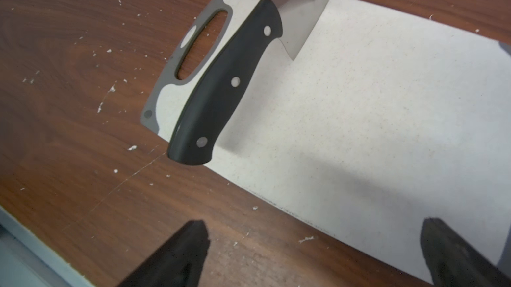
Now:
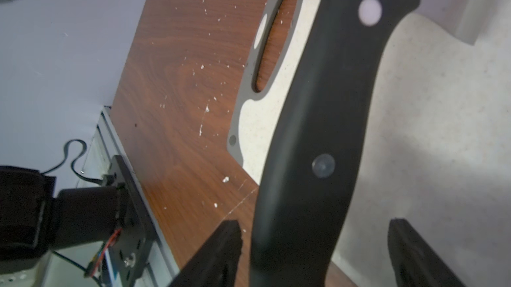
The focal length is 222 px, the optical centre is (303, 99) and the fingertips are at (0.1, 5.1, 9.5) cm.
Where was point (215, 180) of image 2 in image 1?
[117, 150]
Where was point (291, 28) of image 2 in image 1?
[217, 39]
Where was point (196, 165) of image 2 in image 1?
[88, 140]
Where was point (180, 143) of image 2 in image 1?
[62, 120]
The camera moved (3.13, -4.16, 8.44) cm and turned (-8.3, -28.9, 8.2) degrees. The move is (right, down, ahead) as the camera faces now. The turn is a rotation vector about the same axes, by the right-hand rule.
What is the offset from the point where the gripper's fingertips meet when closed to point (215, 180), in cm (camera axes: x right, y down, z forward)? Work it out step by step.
Match in image 1: (117, 150)
Lens distortion: small
Corrected for the turn = (117, 150) rotated by (8.3, 28.9, -8.2) degrees = (266, 122)
Parallax in y = 122 − 180 = -58 px
Pixels from centre = 122 − 99 = 23 px
Depth = (focal length × move down − pixels from centre × move ahead) / parallax = (222 × (-4.16) − 23 × 8.44) / (-58) = (-923.52 − 194.12) / (-58) = -1117.64 / (-58) = 19.3 cm
Right of the camera ≈ -7.7 cm
Down from the camera ≈ 6.6 cm
Offset = (right, down, depth) − fingertips = (-7.7, 6.6, 19.3) − (0.1, 5.1, 9.5) = (-7.8, 1.5, 9.8) cm
Would closing now pinch that exact spot? no
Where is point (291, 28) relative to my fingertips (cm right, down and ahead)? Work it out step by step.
Match in image 1: (217, 39)
Lens distortion: small
Corrected for the turn = (217, 39) rotated by (8.3, 28.9, -8.2) degrees = (322, 13)
Parallax in x = 322 − 291 = 31 px
Pixels from centre = 322 − 303 = 19 px
Depth = (focal length × move right − pixels from centre × move ahead) / parallax = (222 × 3.13 − 19 × 8.44) / 31 = (694.86 − 160.36) / 31 = 534.5 / 31 = 17.2 cm
Right of the camera ≈ -1.0 cm
Down from the camera ≈ -5.2 cm
Offset = (right, down, depth) − fingertips = (-1.0, -5.2, 17.2) − (0.1, 5.1, 9.5) = (-1.1, -10.3, 7.7) cm
Would closing now pinch that exact spot? no
